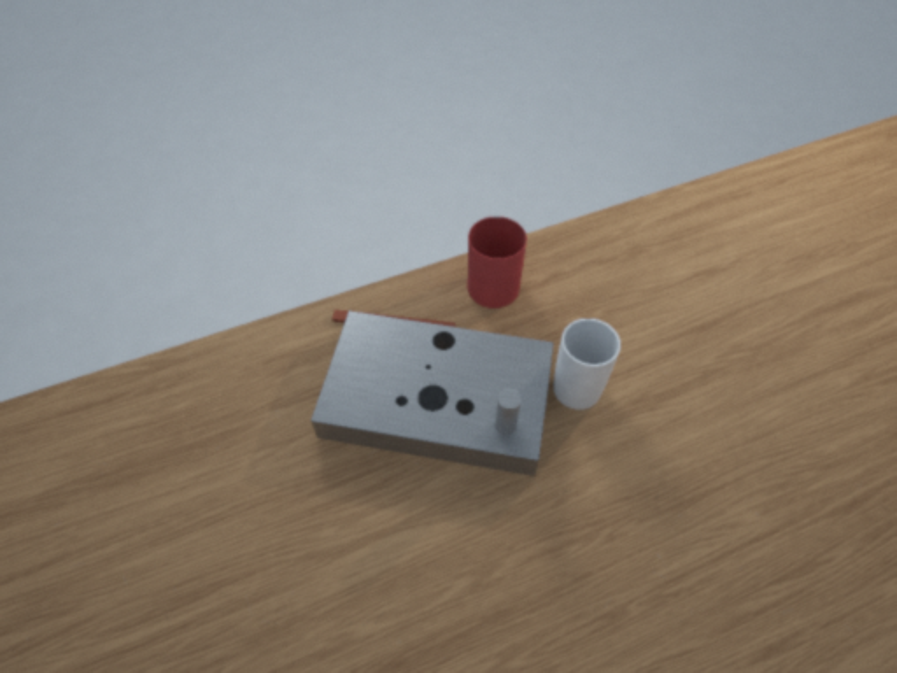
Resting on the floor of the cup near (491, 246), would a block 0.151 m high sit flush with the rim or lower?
no

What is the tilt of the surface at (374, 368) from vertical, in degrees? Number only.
90

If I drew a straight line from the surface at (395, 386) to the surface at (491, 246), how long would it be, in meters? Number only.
0.207

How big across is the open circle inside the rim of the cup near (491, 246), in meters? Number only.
0.059

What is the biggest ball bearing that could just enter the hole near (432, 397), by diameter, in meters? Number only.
0.029

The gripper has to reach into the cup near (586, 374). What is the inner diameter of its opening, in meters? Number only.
0.050

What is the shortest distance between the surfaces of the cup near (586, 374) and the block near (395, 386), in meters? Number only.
0.005

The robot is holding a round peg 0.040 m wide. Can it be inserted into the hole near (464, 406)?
no

